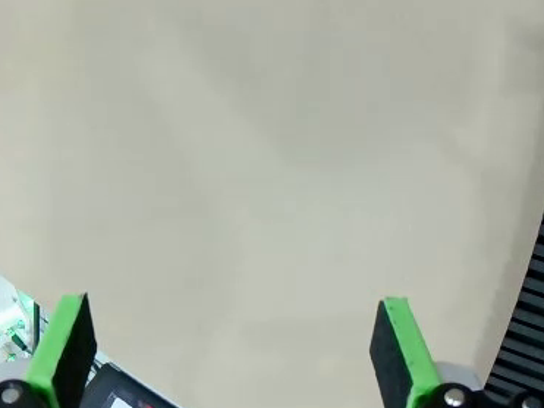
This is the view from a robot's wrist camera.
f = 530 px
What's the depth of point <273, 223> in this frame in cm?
30.9

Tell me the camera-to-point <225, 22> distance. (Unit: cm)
28.9

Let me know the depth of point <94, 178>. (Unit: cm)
39.9

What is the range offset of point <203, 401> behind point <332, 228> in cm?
11.1

